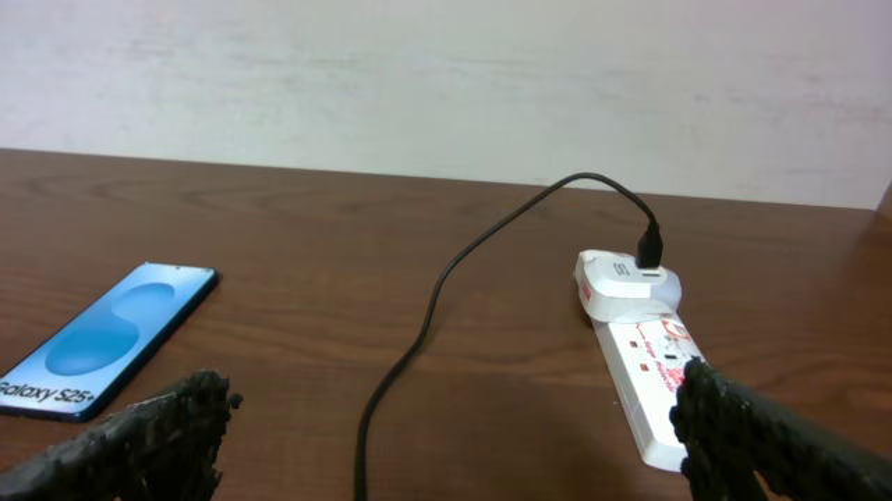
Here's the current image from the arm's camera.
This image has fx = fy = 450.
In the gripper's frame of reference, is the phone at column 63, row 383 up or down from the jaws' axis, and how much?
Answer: 12.7 cm down
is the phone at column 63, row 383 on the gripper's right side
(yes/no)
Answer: No
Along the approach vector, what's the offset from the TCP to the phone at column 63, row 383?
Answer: About 15.2 cm
